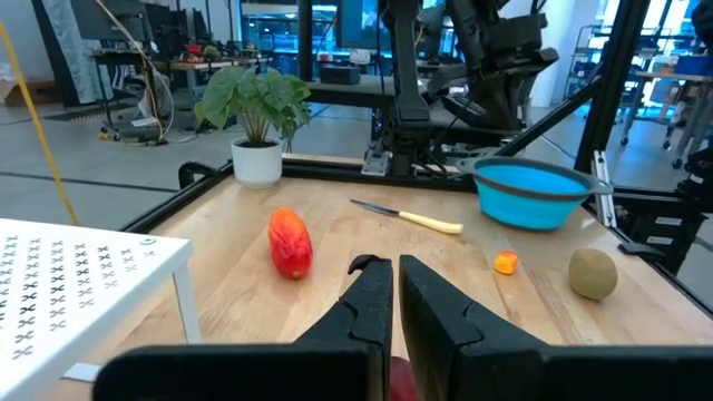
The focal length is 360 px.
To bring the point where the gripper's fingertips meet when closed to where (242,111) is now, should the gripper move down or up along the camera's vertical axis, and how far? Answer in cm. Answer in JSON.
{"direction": "up", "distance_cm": 17.1}

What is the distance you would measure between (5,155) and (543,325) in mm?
4735

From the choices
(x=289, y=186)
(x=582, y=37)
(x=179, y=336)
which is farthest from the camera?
(x=582, y=37)

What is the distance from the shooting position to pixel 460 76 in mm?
492

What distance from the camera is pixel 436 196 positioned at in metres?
0.71

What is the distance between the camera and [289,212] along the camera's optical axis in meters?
0.49

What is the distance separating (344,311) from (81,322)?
16.2cm

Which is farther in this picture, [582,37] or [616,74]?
[582,37]

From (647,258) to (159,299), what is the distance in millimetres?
654

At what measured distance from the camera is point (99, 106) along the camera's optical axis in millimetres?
4937

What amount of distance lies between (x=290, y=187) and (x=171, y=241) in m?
0.48

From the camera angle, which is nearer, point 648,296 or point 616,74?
point 648,296

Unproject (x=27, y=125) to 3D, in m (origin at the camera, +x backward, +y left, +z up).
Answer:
(-4.450, 4.139, 0.982)

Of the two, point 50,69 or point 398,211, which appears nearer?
point 398,211

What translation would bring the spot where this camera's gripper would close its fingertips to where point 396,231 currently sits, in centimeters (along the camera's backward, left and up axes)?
(-45.9, -4.8, -2.3)

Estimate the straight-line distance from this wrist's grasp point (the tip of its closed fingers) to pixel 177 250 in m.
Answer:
0.17

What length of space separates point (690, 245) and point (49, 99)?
6.58 meters

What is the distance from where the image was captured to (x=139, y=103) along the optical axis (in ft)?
14.41

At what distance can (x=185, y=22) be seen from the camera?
4.49 meters

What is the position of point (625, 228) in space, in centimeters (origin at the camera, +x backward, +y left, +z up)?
(-72.5, -54.0, -5.0)

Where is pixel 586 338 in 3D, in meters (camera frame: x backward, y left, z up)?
(-0.365, -0.232, -0.137)

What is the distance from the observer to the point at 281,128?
620mm

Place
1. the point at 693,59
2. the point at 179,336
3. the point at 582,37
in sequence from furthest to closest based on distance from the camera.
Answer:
1. the point at 582,37
2. the point at 693,59
3. the point at 179,336

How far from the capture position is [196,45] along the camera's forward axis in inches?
180.09

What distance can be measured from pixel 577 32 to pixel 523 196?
5.14m

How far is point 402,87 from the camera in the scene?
0.71 meters

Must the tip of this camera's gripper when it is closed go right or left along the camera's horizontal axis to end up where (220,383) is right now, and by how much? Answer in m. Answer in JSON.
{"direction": "left", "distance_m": 0.024}
